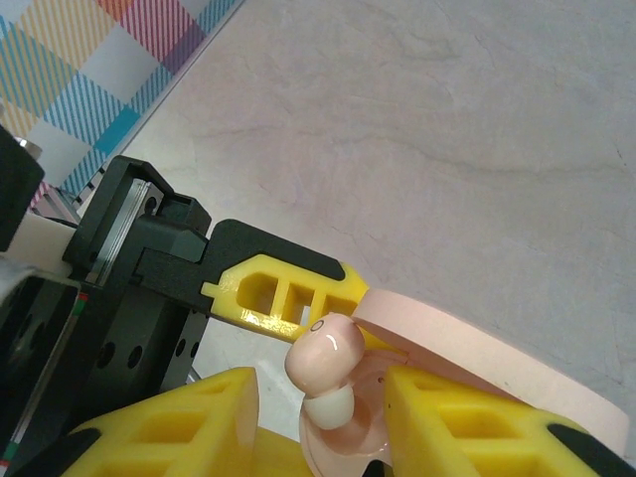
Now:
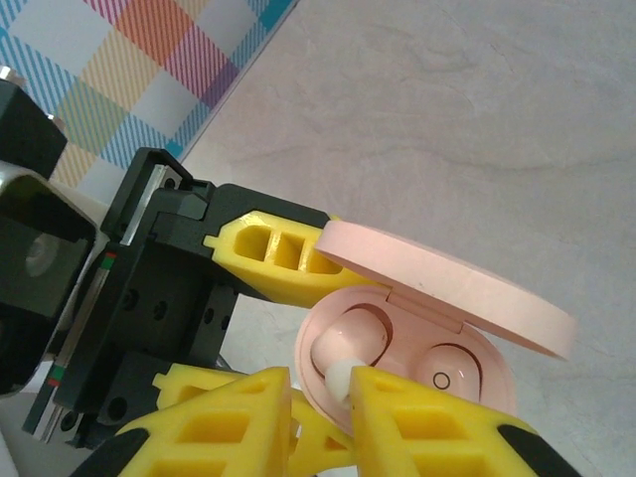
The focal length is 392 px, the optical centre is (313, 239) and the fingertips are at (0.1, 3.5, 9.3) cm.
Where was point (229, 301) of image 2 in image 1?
[200, 327]
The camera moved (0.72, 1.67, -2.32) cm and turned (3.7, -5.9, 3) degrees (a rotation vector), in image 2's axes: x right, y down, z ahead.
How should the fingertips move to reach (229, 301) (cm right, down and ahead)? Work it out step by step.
In image 1: (200, 327)
Lens distortion: small
With the camera's turn undone = (200, 327) rotated by (-3.7, 5.9, -3) degrees = (246, 356)
Parallax in y = 356 − 301 = 55 px
Pixels from centre = 356 − 239 = 117 px
Depth = (focal length × move down − pixels from centre × move ahead) / parallax = (392 × 1.67 − 117 × (-2.32)) / 55 = (654.64 − (-271.44)) / 55 = 926.08 / 55 = 16.8 cm
Right of the camera = (x − centre x) × depth / focal length = (229 − 313) × 16.8 / 392 = -3.6 cm
Down from the camera = (y − centre y) × depth / focal length = (301 − 239) × 16.8 / 392 = 2.7 cm
Offset = (right, down, depth) − fingertips = (-3.6, 2.7, 16.8) − (0.1, 3.5, 9.3) = (-3.7, -0.8, 7.5) cm
Is that point where the fingertips would close? no
